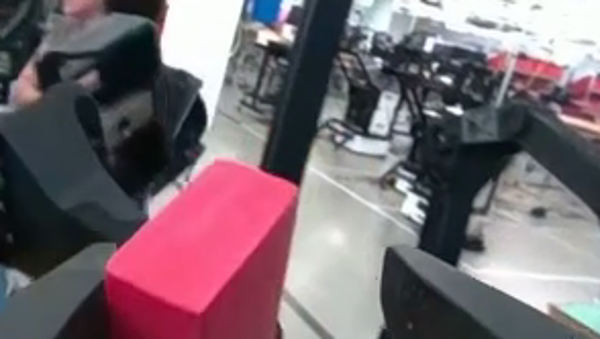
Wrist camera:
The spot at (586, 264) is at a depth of 490 cm.
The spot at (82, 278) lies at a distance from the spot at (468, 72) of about 538 cm.
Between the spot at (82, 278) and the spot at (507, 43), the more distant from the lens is the spot at (507, 43).
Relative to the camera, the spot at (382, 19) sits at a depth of 533 cm.
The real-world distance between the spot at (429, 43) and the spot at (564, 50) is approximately 98 cm.
